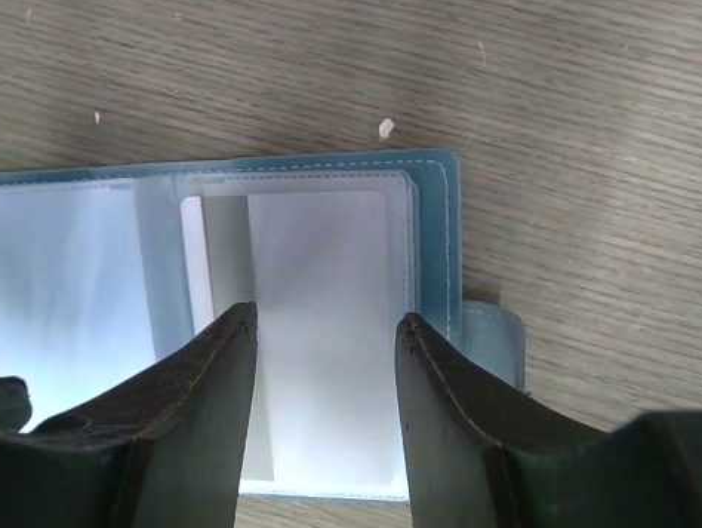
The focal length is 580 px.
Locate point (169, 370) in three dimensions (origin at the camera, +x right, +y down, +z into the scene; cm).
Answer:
(-3.1, 1.8, 9.9)

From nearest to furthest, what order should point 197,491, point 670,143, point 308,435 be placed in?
1. point 197,491
2. point 670,143
3. point 308,435

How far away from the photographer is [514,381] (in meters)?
0.159

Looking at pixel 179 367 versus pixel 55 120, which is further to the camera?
pixel 55 120

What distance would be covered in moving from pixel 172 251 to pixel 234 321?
3.6cm

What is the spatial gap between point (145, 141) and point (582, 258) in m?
0.121

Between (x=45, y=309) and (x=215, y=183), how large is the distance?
0.064m

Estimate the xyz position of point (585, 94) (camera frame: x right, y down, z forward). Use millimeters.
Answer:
(57, -41, 140)

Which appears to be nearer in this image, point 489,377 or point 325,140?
point 489,377

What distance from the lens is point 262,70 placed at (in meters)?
0.149

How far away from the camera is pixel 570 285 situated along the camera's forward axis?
153 mm

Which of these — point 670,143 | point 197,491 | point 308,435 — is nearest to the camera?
point 197,491

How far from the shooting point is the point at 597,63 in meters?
0.138

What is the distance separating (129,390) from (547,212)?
0.108m

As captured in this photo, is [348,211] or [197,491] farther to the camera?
[348,211]

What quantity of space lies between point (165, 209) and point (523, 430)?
0.367 ft

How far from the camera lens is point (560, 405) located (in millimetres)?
163

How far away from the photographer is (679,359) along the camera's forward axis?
0.155 meters

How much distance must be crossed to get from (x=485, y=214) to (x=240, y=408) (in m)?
0.078

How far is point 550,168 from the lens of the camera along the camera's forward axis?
0.478 feet

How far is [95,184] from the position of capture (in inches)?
6.10

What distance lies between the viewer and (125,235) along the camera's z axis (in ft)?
0.509

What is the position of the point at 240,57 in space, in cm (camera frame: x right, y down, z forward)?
(-2.9, -5.4, 14.8)
